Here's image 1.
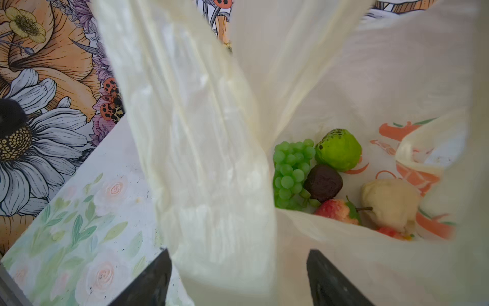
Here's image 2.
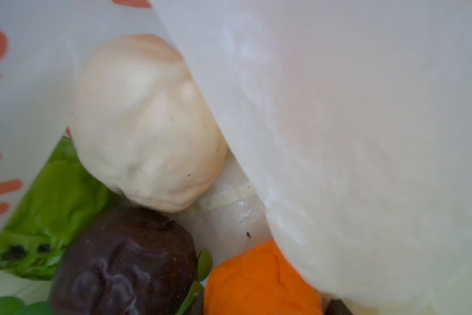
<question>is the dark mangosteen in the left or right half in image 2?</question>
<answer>Left</answer>
